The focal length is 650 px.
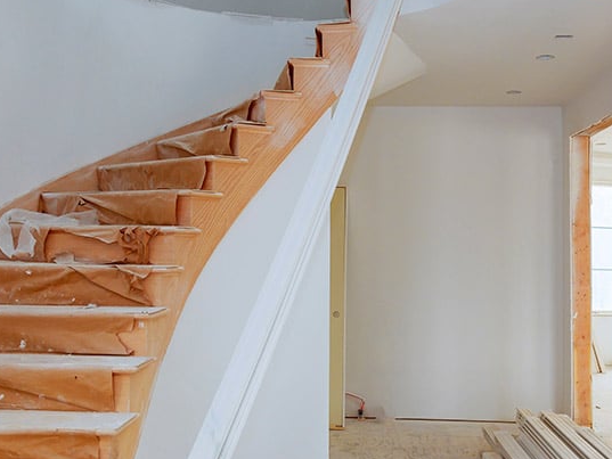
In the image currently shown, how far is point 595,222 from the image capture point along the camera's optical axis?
798cm

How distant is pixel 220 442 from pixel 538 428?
3250mm

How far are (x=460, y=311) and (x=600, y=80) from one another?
79.9 inches

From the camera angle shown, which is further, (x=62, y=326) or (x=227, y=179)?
(x=227, y=179)

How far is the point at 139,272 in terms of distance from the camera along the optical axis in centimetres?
224

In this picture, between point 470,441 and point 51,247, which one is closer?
point 51,247

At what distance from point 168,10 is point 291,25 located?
790 millimetres

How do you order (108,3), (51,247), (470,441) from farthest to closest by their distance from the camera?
(470,441) > (108,3) > (51,247)

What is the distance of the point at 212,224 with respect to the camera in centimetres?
274

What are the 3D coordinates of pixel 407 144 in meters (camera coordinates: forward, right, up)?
(5.41, 0.84, 0.71)

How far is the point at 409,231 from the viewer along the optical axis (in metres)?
5.37

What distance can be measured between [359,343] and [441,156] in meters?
1.69

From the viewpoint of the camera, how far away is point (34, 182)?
309cm

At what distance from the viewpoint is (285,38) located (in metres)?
4.21

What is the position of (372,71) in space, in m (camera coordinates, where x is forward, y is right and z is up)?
(2.12, 0.21, 0.51)

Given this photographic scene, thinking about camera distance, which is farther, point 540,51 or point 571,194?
point 571,194

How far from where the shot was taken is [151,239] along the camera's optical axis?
2.37 m

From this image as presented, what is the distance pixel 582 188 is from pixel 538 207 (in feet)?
1.29

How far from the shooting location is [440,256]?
17.5 ft

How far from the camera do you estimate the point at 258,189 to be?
314cm

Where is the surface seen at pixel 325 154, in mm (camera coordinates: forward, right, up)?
(1644, 49, 189)

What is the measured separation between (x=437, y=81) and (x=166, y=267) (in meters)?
2.93

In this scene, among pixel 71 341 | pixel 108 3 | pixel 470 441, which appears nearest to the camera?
pixel 71 341
